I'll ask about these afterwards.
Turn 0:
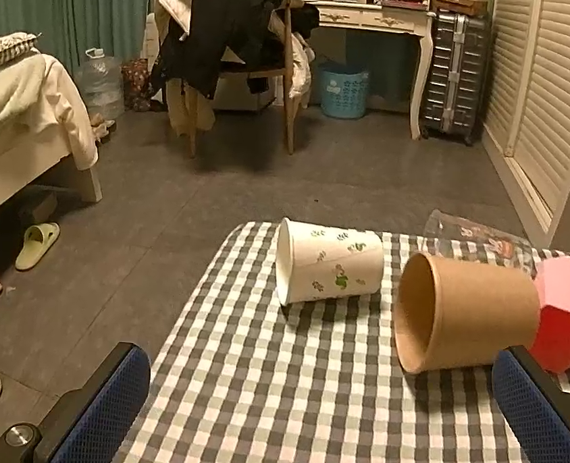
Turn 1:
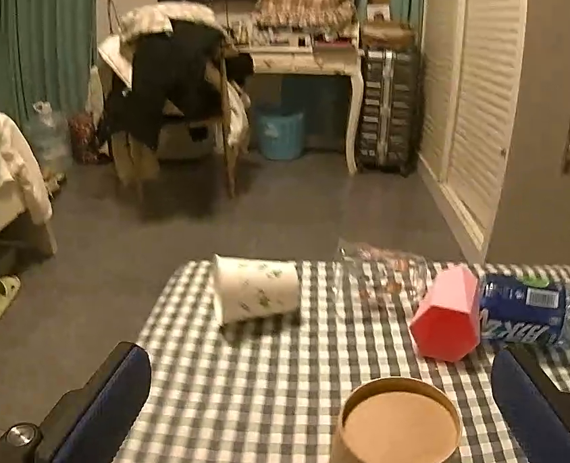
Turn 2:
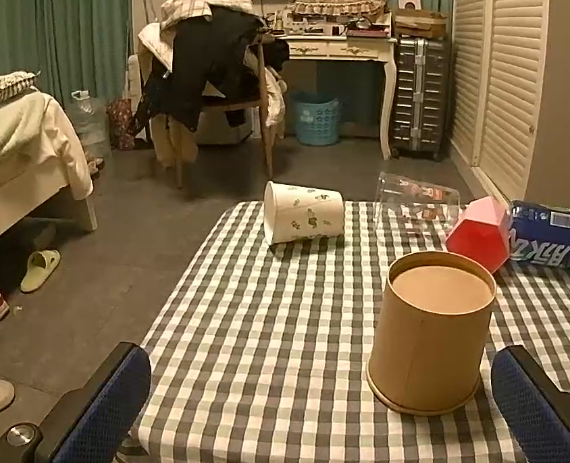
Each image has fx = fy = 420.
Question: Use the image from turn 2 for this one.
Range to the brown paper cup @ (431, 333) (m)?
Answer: Looks like 0.2 meters.

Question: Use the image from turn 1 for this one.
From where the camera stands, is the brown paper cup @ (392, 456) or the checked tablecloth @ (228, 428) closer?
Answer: The brown paper cup is closest.

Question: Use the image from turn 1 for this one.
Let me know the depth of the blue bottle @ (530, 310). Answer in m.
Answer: Looks like 0.4 meters.

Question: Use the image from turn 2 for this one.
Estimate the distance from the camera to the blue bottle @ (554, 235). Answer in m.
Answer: About 0.4 meters from the camera.

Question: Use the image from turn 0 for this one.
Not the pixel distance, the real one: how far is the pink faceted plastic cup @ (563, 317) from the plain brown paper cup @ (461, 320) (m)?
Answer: Approximately 0.1 meters.

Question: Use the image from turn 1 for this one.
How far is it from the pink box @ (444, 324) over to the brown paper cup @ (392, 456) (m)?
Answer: I get 0.2 meters.

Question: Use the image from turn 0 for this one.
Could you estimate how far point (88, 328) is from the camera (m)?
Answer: I'd estimate 1.0 meters.

